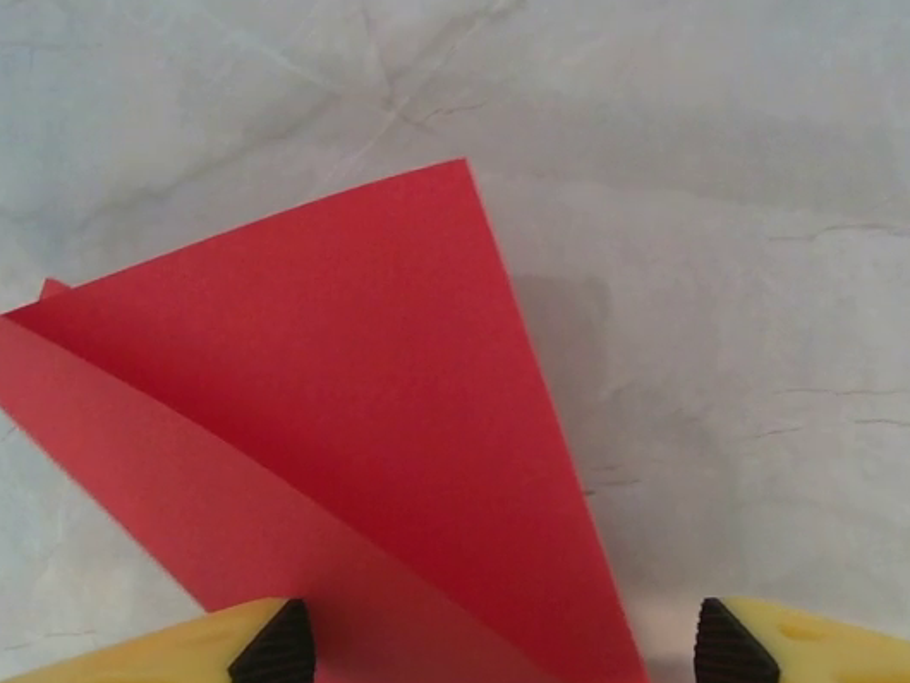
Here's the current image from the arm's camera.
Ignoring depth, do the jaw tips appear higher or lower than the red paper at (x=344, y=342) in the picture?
lower

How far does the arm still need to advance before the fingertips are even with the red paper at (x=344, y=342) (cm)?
3.2

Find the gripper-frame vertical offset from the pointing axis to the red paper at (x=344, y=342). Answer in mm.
30 up

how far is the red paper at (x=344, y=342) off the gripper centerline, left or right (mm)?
25 left

